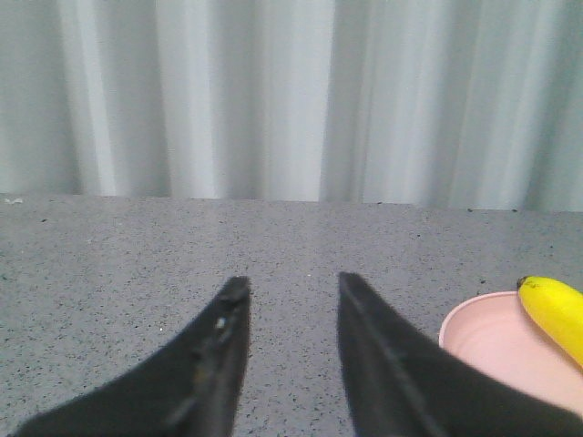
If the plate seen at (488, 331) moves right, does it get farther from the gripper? yep
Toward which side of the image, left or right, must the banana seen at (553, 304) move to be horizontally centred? left
